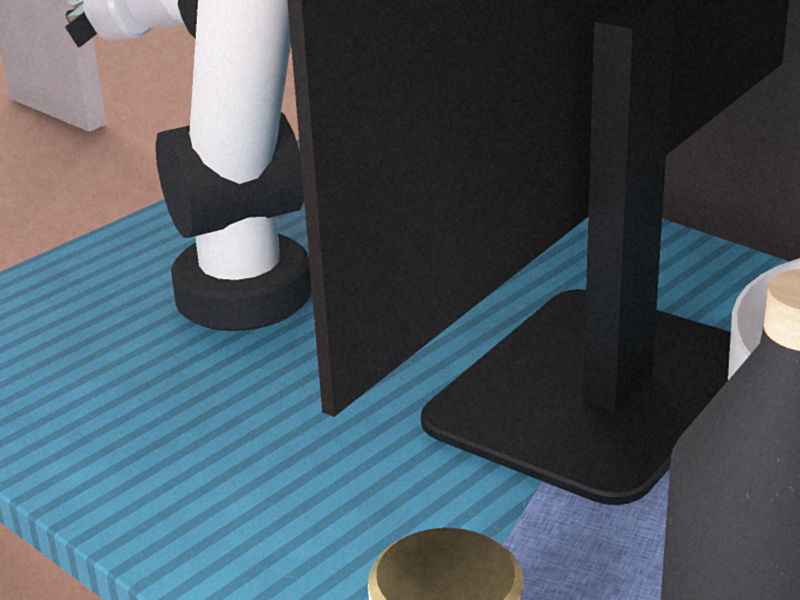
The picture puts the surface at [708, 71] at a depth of 980 millimetres.
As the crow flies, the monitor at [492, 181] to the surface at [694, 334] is 311 millimetres.
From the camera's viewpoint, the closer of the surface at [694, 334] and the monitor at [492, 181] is the monitor at [492, 181].
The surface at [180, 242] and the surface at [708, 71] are 478 millimetres apart.
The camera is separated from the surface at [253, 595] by 815 millimetres.
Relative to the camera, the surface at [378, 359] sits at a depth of 726 millimetres.
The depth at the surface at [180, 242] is 1203 millimetres.
